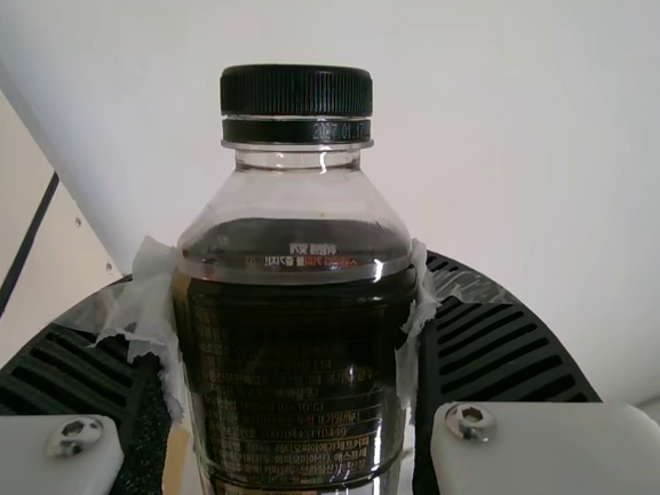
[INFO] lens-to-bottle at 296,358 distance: 92 millimetres
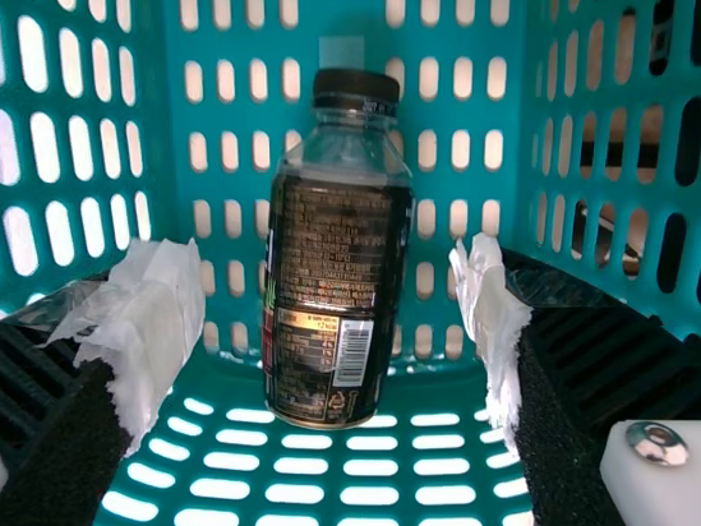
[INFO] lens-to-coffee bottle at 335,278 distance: 217 millimetres
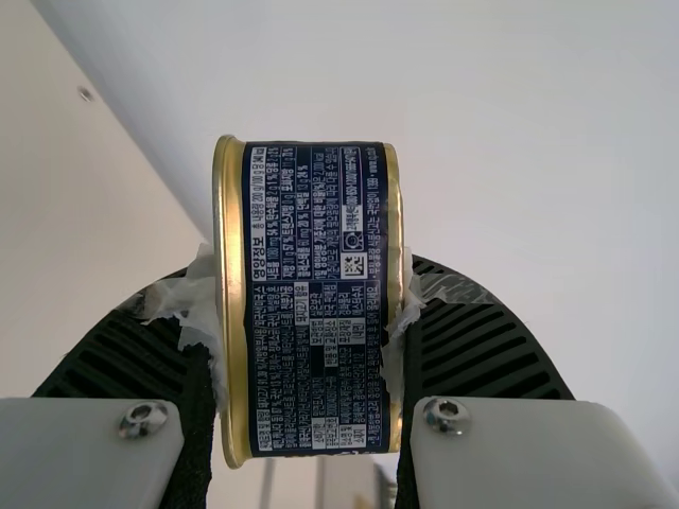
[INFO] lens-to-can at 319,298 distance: 100 millimetres
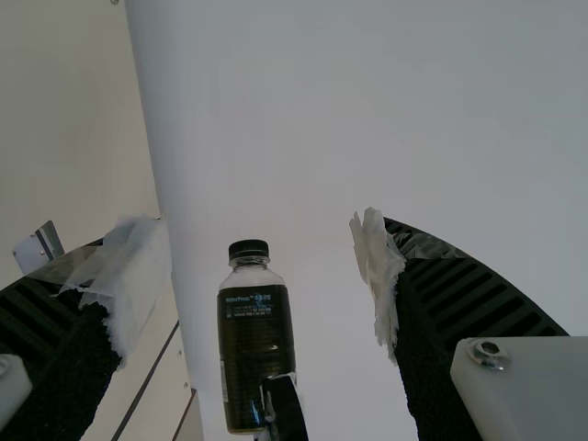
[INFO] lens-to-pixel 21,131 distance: 328 millimetres
